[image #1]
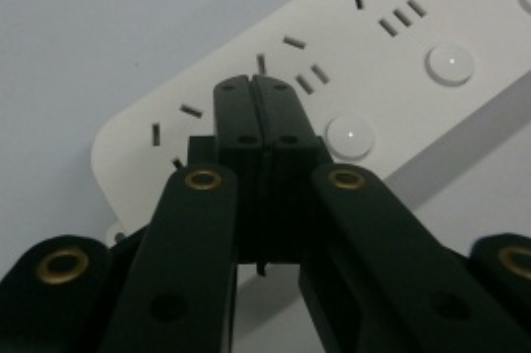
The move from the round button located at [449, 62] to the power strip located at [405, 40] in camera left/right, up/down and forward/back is 0.5 inches left, 0.3 inches up and 0.2 inches forward.
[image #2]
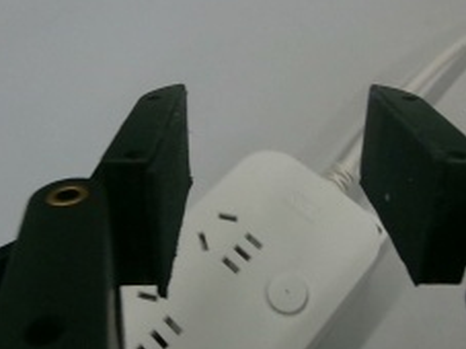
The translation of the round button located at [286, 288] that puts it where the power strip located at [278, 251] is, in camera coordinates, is 0.1 inches left, 0.4 inches up and 0.3 inches forward.
